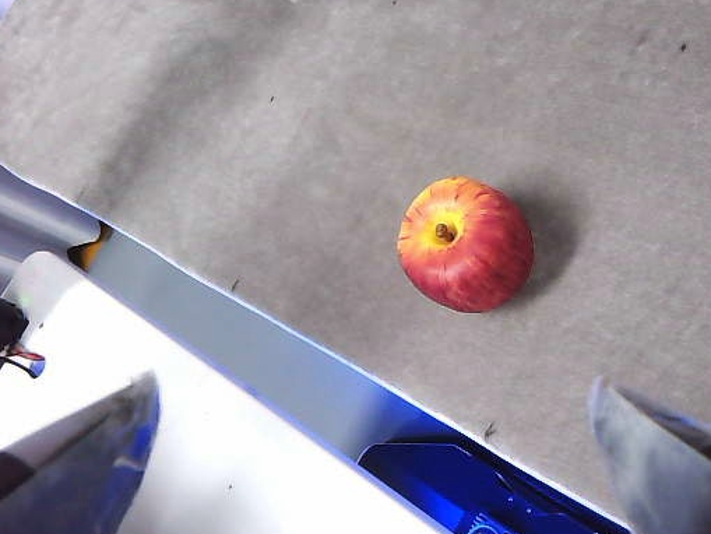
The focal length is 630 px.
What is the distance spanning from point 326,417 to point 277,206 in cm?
86.0

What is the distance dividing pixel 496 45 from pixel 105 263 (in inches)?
60.39

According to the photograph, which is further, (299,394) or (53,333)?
(299,394)

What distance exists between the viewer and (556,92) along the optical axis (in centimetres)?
39.1

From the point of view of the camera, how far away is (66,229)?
1673mm

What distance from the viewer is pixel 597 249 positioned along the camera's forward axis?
1.137ft

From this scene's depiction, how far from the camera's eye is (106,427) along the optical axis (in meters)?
0.107

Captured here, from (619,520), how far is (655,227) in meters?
0.152

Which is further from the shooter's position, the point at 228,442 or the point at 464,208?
the point at 228,442

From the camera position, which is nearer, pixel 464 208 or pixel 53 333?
pixel 464 208

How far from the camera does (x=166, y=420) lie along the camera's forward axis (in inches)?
17.65

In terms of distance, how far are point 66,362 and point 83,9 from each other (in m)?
0.416

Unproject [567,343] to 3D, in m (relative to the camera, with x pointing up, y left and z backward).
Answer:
(-0.041, -0.115, -0.337)

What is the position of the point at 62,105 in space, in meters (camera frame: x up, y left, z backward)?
(0.165, 0.300, -0.663)

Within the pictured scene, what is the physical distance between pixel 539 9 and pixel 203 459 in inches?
14.71

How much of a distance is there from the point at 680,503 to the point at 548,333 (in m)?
0.250

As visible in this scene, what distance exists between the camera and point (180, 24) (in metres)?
0.613

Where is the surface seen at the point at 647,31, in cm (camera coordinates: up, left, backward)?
(14.2, -17.6, -37.6)

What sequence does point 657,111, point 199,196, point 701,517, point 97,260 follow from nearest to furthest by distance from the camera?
point 701,517, point 657,111, point 199,196, point 97,260

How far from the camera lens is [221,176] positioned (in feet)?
1.684

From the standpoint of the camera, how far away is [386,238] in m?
0.417

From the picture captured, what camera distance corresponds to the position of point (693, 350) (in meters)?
0.306

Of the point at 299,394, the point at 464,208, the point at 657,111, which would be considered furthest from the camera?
the point at 299,394
